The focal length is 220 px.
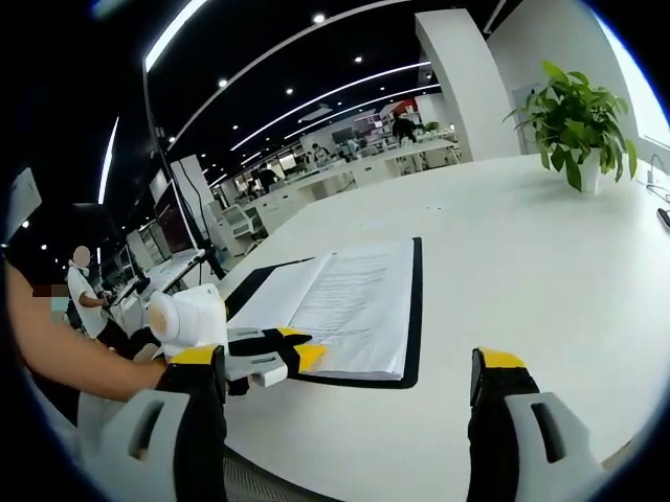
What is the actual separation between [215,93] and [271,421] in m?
3.766

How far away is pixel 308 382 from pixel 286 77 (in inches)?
184.62

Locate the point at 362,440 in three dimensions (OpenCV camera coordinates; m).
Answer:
(0.017, 0.172, 0.152)

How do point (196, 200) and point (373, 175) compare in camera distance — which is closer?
point (373, 175)

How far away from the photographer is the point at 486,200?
483mm

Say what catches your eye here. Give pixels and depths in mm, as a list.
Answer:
- folder (416, 315): 270 mm

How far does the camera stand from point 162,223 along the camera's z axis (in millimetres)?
654

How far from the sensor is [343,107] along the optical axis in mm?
5396

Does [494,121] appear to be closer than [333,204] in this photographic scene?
No

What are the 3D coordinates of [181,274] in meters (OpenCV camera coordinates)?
(-0.471, 0.054, 0.514)

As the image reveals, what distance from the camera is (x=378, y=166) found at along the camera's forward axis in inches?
91.15

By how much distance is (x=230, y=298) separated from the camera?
1.744 ft

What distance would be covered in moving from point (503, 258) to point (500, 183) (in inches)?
17.03

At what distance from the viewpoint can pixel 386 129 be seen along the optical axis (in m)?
4.597

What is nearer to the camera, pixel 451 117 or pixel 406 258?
pixel 406 258

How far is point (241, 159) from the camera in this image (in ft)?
17.220

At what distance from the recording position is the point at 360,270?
0.398m

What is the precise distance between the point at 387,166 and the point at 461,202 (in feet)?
6.750
